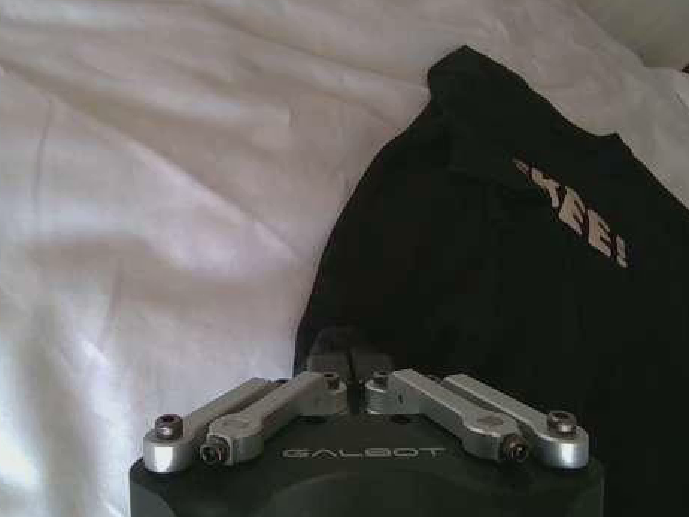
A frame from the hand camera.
Q1. How far into the scene is the spot at (240,362), counting from the camera (inches)? Tell me briefly.
A1. 10.5 inches.

Q2. Depth estimate for the spot at (246,210), please. Measure in inches. Tell me briefly.
A2. About 12.7 inches.

Q3. Could you check which is nearer to the camera, the spot at (506,3) or the spot at (33,122)? Tell me briefly.
A3. The spot at (33,122) is closer.

